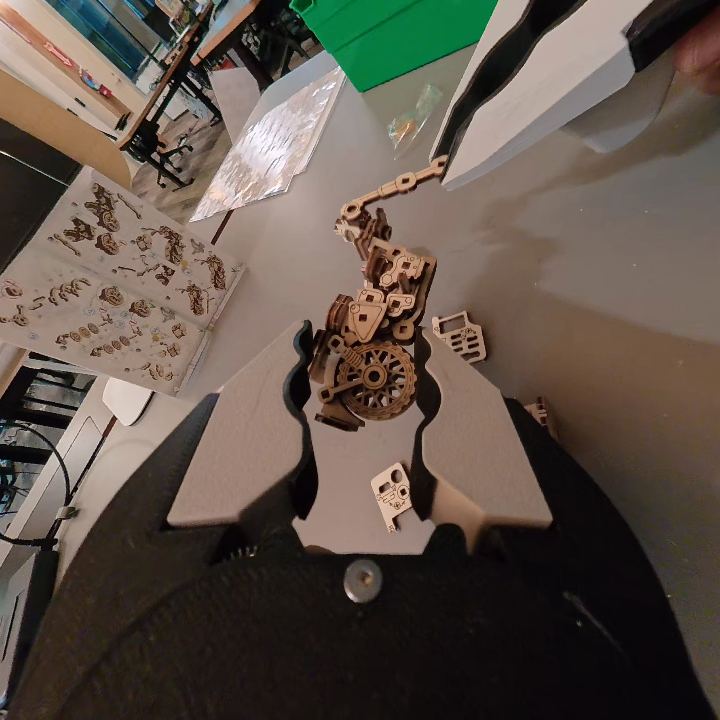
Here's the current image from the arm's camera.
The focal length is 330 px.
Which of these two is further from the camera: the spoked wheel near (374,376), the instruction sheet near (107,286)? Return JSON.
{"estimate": "instruction sheet"}
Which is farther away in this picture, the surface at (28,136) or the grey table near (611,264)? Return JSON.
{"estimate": "surface at (28,136)"}
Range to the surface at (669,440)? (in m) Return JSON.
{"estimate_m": 0.121}
